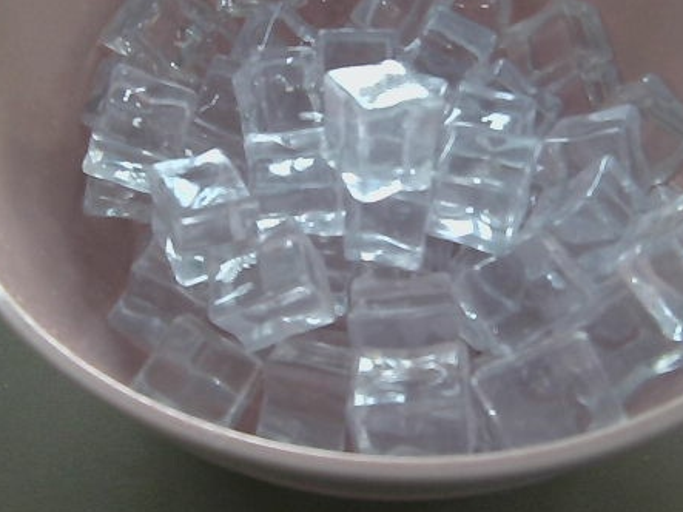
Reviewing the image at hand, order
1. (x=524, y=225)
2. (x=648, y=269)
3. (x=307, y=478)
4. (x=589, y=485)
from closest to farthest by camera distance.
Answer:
(x=307, y=478), (x=648, y=269), (x=524, y=225), (x=589, y=485)

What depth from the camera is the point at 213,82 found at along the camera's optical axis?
0.227 meters

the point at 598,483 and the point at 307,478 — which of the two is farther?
the point at 598,483

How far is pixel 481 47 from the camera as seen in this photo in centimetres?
23.1

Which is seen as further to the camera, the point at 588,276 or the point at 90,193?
the point at 90,193

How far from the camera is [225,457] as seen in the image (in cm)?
12.6

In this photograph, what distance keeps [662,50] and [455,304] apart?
0.355 ft

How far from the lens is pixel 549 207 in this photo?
19.0 cm

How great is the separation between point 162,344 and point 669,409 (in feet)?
0.396

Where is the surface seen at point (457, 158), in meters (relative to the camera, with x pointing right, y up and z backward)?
(0.031, 0.027, -0.194)

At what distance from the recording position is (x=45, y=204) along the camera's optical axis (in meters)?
0.202

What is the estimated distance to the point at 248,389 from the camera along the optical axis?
18.2 centimetres

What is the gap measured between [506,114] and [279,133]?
0.066m

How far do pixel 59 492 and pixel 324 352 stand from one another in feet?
0.302

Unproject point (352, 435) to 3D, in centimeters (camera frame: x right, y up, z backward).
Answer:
(0.2, -4.1, -16.8)

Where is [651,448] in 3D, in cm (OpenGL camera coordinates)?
(9.2, -5.7, -21.6)

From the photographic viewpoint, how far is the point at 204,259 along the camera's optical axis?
193 millimetres

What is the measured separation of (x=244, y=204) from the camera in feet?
0.634

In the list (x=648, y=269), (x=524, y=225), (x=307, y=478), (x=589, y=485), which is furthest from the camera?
(x=589, y=485)

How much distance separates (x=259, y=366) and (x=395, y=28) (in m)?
0.126

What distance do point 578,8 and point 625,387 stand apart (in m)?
0.127

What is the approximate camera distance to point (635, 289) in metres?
0.169
